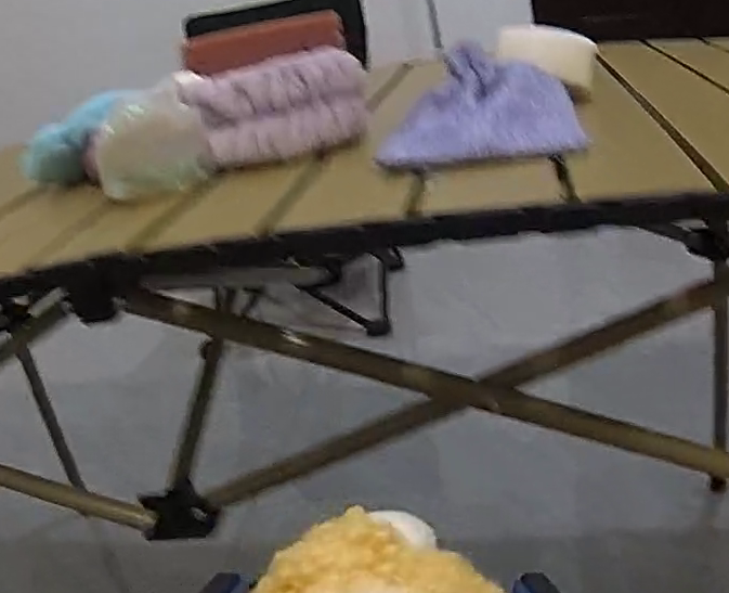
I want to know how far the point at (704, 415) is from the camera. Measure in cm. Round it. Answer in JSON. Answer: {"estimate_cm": 99}
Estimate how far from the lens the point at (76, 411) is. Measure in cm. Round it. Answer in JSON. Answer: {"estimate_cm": 135}
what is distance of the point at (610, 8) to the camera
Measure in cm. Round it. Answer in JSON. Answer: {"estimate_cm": 386}
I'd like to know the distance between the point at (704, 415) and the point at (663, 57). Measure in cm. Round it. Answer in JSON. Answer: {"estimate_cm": 55}
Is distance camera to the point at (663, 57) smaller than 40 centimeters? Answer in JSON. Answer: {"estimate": false}
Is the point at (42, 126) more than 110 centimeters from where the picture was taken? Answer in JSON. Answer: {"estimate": true}
